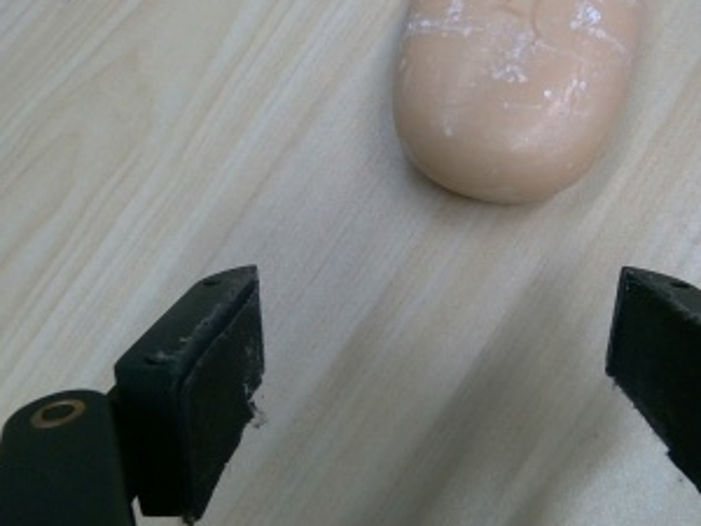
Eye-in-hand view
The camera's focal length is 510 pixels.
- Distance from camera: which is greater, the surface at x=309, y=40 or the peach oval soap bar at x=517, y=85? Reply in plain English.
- It's the surface at x=309, y=40.
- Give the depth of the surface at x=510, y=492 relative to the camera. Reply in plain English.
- About 12.0 centimetres.
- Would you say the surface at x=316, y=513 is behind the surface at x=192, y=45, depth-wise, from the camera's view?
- Nope
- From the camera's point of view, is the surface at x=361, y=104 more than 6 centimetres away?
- Yep
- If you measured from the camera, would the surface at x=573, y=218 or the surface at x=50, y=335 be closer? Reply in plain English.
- the surface at x=573, y=218
